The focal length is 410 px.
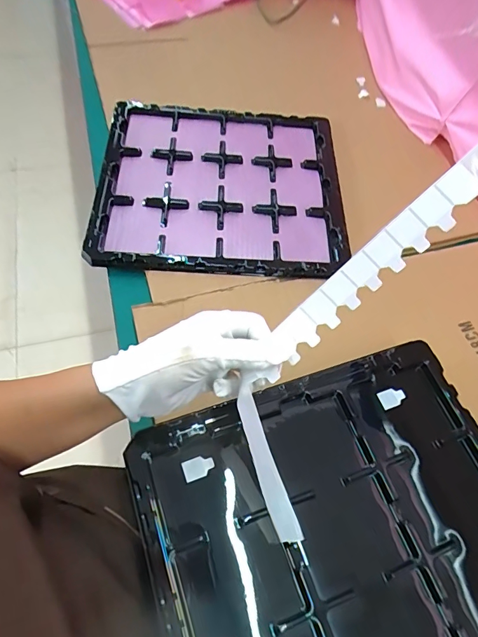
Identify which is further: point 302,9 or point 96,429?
point 302,9

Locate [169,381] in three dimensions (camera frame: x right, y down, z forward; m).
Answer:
(-0.051, 0.047, 0.304)

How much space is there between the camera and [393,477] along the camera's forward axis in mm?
414

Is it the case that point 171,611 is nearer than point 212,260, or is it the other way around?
point 171,611

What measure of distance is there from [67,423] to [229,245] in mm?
351

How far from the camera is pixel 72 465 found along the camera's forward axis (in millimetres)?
603

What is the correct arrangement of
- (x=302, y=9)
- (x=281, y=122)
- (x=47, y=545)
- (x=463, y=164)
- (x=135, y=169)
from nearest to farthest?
(x=463, y=164), (x=47, y=545), (x=135, y=169), (x=281, y=122), (x=302, y=9)

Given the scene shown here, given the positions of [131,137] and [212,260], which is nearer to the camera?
[212,260]

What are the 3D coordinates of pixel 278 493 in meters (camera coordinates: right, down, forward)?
(0.033, 0.145, 0.343)

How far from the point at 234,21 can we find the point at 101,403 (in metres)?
0.90

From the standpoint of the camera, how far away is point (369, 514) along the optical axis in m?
0.40

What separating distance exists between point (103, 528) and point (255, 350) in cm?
27.7

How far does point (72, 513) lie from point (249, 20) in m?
0.99

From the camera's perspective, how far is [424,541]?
1.256 feet

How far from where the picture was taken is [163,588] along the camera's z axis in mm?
338

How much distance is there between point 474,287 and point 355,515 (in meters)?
0.48

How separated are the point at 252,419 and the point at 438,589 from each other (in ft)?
0.74

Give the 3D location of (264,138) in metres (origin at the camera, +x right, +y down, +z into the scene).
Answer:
(0.044, -0.313, 0.721)

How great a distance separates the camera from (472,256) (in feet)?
2.24

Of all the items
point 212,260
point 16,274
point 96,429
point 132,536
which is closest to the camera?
point 96,429

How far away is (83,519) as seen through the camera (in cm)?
42.2

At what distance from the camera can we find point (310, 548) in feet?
1.35

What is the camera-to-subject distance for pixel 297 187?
66.5 centimetres
